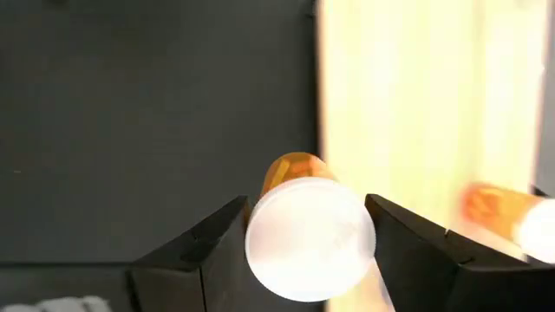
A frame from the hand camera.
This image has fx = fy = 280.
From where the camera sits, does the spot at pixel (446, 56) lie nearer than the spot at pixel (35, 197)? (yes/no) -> Yes.
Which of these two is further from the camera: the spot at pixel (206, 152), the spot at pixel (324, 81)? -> spot at pixel (206, 152)
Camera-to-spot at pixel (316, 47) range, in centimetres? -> 27.2
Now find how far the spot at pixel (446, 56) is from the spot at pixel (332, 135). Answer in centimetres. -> 11.6
